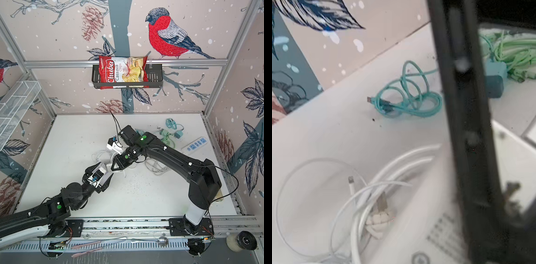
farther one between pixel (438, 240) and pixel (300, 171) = pixel (300, 171)
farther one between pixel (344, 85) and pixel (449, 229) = pixel (344, 85)
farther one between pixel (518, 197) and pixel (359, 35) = pixel (359, 35)
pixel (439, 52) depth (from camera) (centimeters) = 6
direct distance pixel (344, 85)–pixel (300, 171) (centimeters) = 22
